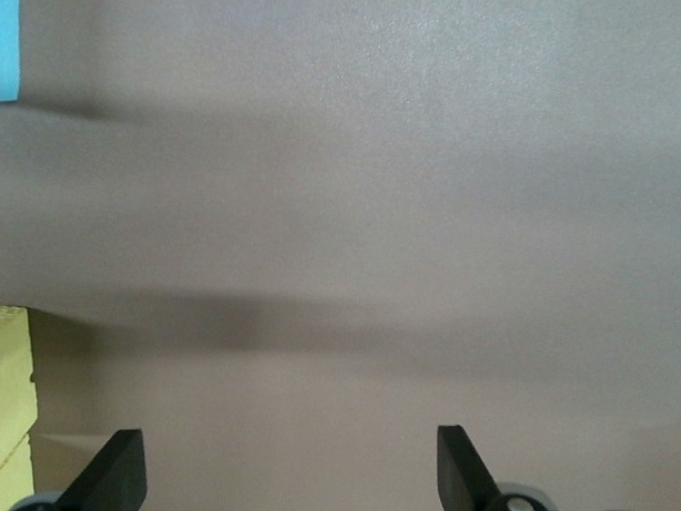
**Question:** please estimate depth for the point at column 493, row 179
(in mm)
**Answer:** 238 millimetres.

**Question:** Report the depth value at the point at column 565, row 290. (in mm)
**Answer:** 262 millimetres.

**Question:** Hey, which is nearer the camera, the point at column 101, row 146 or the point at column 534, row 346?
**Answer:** The point at column 101, row 146.

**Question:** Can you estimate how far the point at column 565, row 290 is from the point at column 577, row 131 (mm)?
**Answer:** 81 millimetres.

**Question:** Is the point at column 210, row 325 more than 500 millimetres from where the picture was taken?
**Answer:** No.

